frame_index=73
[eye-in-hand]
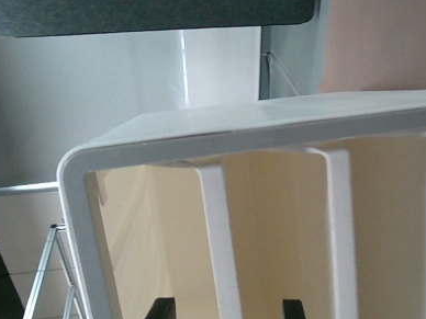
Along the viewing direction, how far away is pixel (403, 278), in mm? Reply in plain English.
Pixel (403, 278) lies at roughly 261mm from the camera.
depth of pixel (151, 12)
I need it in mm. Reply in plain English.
Seen from the camera, pixel (151, 12) lies at a depth of 2639mm.
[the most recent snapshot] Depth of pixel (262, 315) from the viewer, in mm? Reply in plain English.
From where the picture was taken, pixel (262, 315) is about 296mm away.
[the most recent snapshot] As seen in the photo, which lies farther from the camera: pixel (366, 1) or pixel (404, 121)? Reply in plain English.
Between pixel (366, 1) and pixel (404, 121), the greater distance from the camera belongs to pixel (366, 1).
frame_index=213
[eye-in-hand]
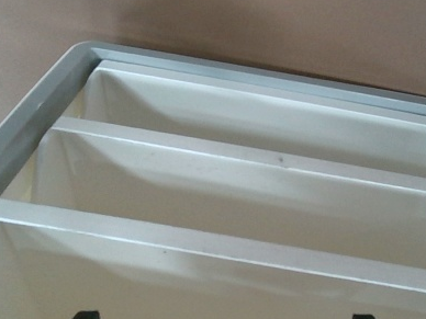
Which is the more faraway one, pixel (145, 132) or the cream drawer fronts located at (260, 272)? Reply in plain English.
Between pixel (145, 132) and the cream drawer fronts located at (260, 272), the more distant from the lens is pixel (145, 132).
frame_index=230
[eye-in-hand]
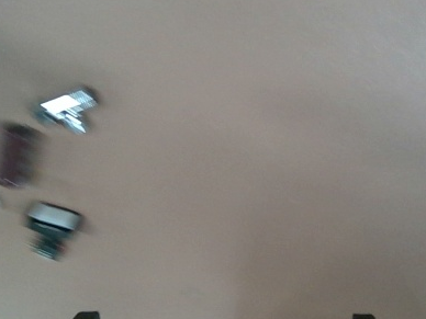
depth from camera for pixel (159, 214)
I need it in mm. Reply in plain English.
Pixel (159, 214) appears at a camera distance of 494mm.
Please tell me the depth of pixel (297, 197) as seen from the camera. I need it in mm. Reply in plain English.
Along the camera's viewing axis, pixel (297, 197) is 487mm out.
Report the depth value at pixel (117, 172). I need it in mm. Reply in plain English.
Pixel (117, 172) appears at a camera distance of 476mm.
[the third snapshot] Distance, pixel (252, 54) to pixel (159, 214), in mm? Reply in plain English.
The Euclidean distance from pixel (252, 54) to pixel (159, 214) measures 206mm.
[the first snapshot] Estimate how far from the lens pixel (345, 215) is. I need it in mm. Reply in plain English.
The range from the camera to pixel (345, 215) is 224mm.
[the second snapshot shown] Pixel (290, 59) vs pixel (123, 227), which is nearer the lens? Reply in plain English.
The nearer to the camera, of pixel (290, 59) and pixel (123, 227), is pixel (123, 227).
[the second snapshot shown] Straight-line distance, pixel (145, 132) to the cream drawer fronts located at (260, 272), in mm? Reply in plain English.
The estimated distance from the cream drawer fronts located at (260, 272) to pixel (145, 132) is 107mm.
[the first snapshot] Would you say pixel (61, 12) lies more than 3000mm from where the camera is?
no
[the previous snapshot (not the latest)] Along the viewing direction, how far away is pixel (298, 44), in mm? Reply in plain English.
From the look of it, pixel (298, 44) is 284mm from the camera.
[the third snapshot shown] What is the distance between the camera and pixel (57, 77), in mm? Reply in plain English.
The image puts pixel (57, 77) at a depth of 441mm.
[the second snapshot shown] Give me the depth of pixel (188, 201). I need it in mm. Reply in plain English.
Pixel (188, 201) has a depth from the camera of 258mm.
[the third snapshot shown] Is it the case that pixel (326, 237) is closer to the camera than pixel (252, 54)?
no
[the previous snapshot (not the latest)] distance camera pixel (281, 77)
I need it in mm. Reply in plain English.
The range from the camera to pixel (281, 77) is 291mm.
